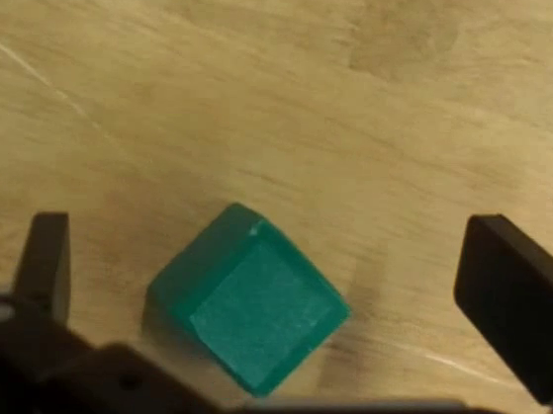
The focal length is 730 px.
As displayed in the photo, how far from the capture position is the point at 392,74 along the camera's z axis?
205mm

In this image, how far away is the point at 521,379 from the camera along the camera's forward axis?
0.147m

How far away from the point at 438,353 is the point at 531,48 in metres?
0.089

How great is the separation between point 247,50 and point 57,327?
105mm

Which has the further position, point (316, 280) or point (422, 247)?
point (422, 247)

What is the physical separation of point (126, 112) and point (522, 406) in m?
0.146

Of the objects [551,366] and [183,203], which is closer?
[551,366]

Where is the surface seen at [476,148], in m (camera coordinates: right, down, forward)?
(0.054, -0.017, 0.217)

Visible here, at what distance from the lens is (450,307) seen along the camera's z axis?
22.1cm

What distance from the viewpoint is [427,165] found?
0.697ft

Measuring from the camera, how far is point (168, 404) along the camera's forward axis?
0.086 meters

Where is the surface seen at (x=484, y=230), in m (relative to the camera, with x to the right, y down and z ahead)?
(0.042, 0.005, 0.162)

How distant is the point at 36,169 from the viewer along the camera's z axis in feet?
0.571

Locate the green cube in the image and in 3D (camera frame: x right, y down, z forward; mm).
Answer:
[259,304], at (-4, 23, 172)

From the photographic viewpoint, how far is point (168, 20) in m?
0.181

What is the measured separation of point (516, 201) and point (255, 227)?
0.089m

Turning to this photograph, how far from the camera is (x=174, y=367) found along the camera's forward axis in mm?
194

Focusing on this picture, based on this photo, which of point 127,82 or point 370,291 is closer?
point 127,82
